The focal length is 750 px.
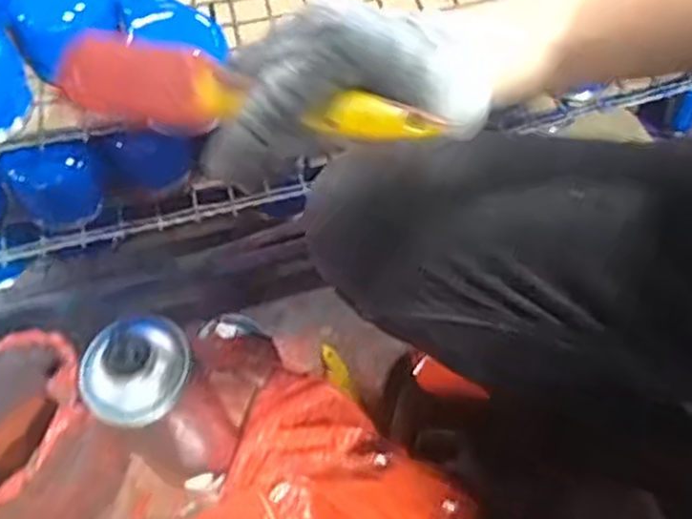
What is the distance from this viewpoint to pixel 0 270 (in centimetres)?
73.1

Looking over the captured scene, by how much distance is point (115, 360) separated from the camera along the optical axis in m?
0.43

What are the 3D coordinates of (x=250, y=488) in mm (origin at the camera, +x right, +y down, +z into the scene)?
(-66, 158, 552)

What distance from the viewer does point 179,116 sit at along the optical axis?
343 mm

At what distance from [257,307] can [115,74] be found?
1.932 ft

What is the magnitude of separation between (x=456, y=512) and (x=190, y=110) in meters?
0.45

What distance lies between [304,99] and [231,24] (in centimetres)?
44.7

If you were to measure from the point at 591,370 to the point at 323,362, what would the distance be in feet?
1.35

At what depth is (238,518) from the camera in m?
0.55

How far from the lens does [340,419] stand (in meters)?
0.59

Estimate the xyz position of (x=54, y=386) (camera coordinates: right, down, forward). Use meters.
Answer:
(-0.181, 0.077, 0.489)

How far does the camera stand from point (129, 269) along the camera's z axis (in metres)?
0.85

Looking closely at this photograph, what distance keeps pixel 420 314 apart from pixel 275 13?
39.9cm

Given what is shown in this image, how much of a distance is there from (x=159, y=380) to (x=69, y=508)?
0.19 metres

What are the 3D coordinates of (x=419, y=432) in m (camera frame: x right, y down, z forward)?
(0.070, 0.158, 0.721)

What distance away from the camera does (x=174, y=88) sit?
1.104 feet

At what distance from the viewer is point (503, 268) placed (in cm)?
46.0

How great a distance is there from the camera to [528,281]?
0.46 meters
